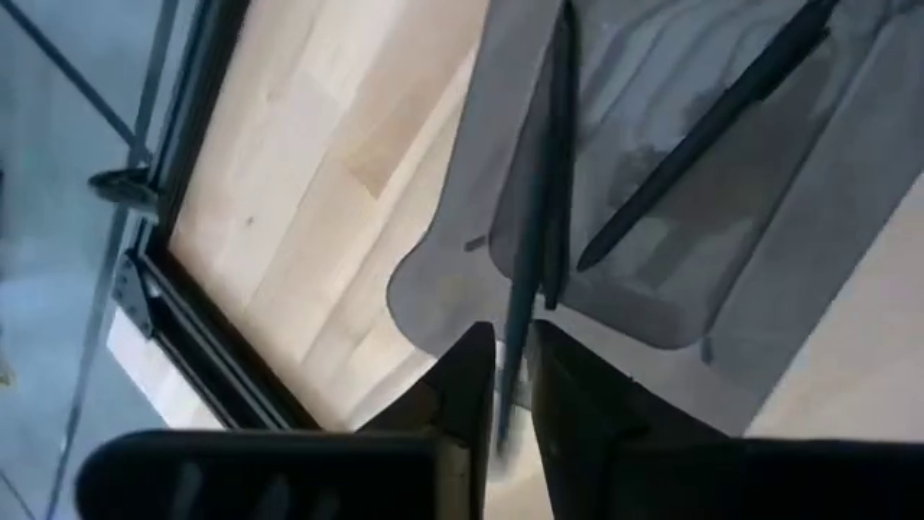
Prompt: From the tips of the fingers, how far is it to the black pen at pixel (803, 33)? (Unit: centimeters) Format: JSON
Response: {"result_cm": 17.3}

